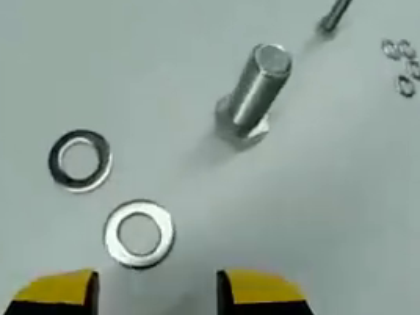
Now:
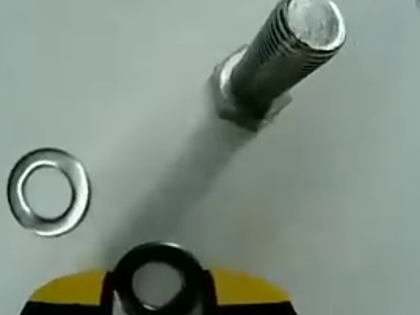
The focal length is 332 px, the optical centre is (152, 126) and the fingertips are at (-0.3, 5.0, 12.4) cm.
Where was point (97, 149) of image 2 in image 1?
[122, 139]
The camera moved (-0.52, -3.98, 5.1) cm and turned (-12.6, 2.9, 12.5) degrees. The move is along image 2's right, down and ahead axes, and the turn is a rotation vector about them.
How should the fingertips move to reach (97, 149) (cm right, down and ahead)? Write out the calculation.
Match in image 1: (122, 139)
Lens distortion: small
With the camera's turn undone = (122, 139) rotated by (12.6, -2.9, -12.5) degrees = (100, 74)
Parallax in y = 74 - 149 = -75 px
Pixels from centre = 74 - 126 = -52 px
Depth = (focal length * move down - pixels from centre * move ahead) / parallax = (332 * (-3.98) - (-52) * 5.1) / (-75) = (-1321.36 - (-265.2)) / (-75) = -1056.16 / (-75) = 14.1 cm
Right of the camera = (x - centre x) * depth / focal length = (97 - 152) * 14.1 / 332 = -2.3 cm
Down from the camera = (y - centre y) * depth / focal length = (149 - 126) * 14.1 / 332 = 1.0 cm
From the fingertips = (right, down, depth) - fingertips = (-2.3, 1.0, 14.1) - (-0.3, 5.0, 12.4) = (-2.0, -4.0, 1.7) cm
Between the fingers? no
